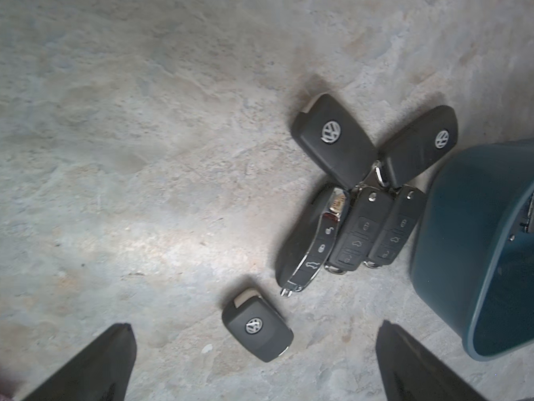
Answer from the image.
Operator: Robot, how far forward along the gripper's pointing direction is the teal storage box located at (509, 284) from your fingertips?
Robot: The teal storage box located at (509, 284): 0.152 meters.
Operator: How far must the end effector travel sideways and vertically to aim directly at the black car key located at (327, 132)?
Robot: Adjust 0.041 meters to the right and 0.042 meters up.
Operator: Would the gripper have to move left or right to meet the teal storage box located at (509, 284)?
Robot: From what I can see, right.
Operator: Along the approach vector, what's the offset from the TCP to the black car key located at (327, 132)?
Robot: Around 0.090 meters forward.
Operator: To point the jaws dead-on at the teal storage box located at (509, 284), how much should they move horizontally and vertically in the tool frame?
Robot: The sideways and vertical offset from the gripper's axis to the teal storage box located at (509, 284) is 0.279 meters to the right and 0.137 meters down.
